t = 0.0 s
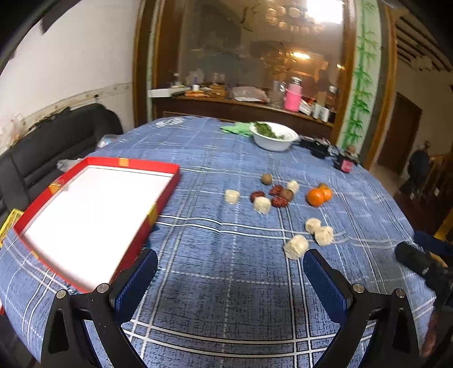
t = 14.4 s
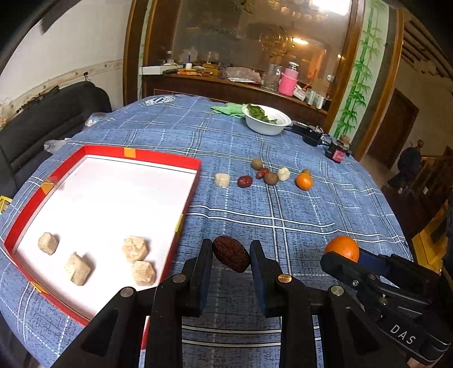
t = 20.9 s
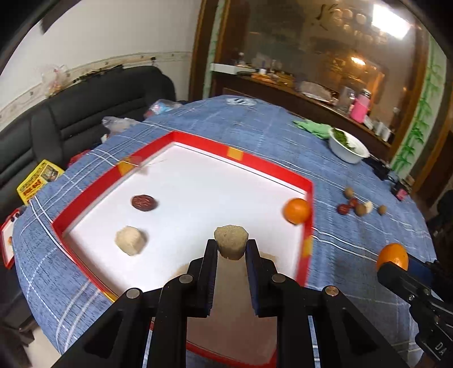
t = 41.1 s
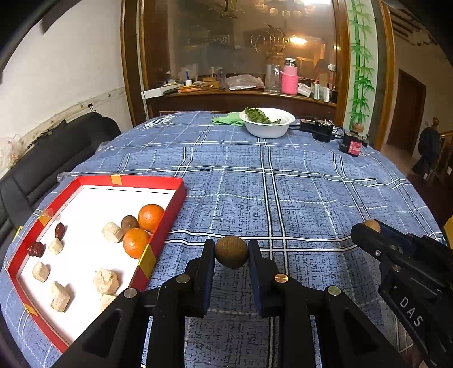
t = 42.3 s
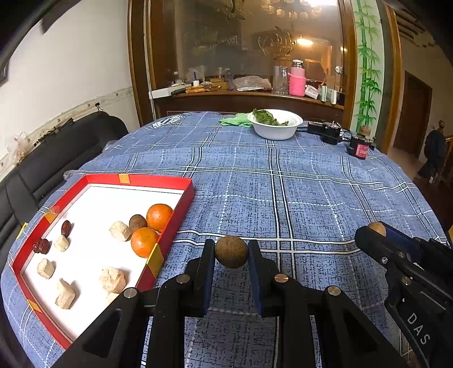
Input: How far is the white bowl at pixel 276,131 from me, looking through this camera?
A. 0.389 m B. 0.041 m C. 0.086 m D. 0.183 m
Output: A
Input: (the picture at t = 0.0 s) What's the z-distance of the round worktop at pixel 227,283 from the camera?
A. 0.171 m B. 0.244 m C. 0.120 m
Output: A
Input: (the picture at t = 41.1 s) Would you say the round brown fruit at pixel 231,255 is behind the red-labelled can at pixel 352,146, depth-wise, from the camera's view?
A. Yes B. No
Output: B
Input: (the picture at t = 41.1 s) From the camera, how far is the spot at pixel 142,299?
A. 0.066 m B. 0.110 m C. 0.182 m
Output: A
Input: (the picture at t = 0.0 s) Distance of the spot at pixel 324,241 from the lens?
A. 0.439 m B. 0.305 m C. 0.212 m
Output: C
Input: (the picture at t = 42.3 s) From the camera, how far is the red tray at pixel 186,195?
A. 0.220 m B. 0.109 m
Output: A
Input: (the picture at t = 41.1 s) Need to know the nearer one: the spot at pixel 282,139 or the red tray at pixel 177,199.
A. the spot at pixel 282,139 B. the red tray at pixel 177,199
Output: B
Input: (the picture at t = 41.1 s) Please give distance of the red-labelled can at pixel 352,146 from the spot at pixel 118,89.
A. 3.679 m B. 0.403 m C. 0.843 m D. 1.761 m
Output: D
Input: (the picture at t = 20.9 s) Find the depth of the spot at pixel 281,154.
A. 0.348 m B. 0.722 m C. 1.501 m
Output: A
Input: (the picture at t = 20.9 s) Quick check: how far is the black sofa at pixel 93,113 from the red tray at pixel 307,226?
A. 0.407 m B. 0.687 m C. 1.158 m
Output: C
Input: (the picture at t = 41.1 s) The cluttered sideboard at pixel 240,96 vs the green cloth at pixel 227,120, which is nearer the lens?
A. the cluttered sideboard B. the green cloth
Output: B
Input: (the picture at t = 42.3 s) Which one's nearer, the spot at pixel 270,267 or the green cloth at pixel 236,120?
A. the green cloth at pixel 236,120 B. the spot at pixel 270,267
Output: B
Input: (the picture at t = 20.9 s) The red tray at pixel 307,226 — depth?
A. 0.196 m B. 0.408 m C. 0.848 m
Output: A
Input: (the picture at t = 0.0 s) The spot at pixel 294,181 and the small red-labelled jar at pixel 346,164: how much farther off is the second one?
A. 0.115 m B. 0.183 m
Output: A
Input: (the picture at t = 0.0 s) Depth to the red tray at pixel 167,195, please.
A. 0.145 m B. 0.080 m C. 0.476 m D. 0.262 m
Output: D
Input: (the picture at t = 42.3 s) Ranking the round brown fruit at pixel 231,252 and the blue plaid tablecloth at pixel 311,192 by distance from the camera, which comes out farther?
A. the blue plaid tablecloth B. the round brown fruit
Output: A
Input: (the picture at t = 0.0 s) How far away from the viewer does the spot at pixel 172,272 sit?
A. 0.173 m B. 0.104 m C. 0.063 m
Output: A
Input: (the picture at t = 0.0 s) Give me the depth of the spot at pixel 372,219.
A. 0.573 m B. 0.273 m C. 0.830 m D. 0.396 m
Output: B
